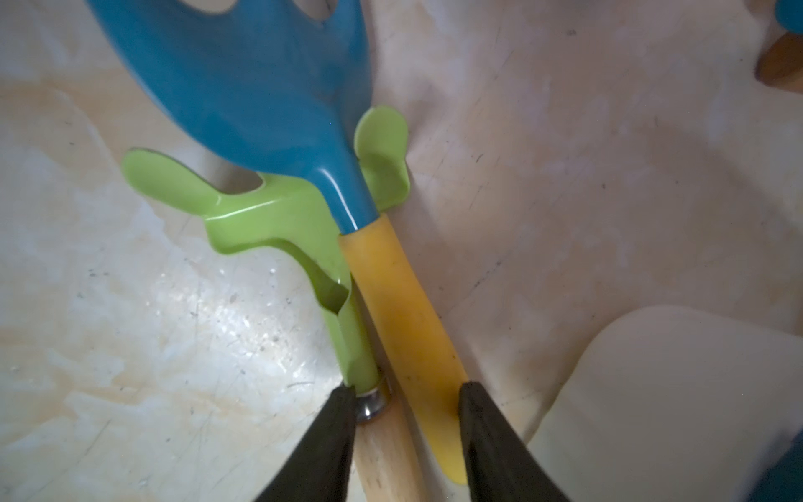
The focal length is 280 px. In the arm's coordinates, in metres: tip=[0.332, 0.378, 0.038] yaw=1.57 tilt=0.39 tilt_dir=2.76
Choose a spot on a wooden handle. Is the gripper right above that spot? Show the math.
Wooden handle: at (389, 467)
Going straight down, the gripper lands at: (405, 407)
Offset right in the picture ≈ -0.006 m
Offset up in the picture ≈ -0.024 m
Picture right, in the arm's axes = (cos(yaw), sin(yaw)) = (cos(1.57), sin(1.57)) = (0.001, 1.000)
Picture up, in the arm's axes = (-sin(yaw), cos(yaw)) = (-1.000, 0.001)
Move = offset right · picture right + offset up · picture up = -0.006 · (0.001, 1.000) + (-0.024) · (-1.000, 0.001) = (0.024, -0.006) m
New position = tip + move = (0.332, 0.378) + (0.024, -0.006) = (0.356, 0.372) m
Length of the move = √(0.024² + (-0.006)²) = 0.025 m
Lined up (within 0.02 m)? 0.025 ≥ 0.02, so no
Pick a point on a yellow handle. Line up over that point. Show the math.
Yellow handle: at (419, 349)
Going straight down, the gripper lands at: (405, 407)
Offset right in the picture ≈ 0.003 m
Offset up in the picture ≈ 0.020 m
Picture right, in the arm's axes = (cos(yaw), sin(yaw)) = (cos(1.57), sin(1.57)) = (0.001, 1.000)
Picture up, in the arm's axes = (-sin(yaw), cos(yaw)) = (-1.000, 0.001)
Move = offset right · picture right + offset up · picture up = 0.003 · (0.001, 1.000) + 0.020 · (-1.000, 0.001) = (-0.020, 0.003) m
New position = tip + move = (0.332, 0.378) + (-0.020, 0.003) = (0.312, 0.381) m
Length of the move = √((-0.020)² + 0.003²) = 0.02022 m
Lined up to begin with (within 0.02 m)? 0.02022 ≥ 0.02, so no
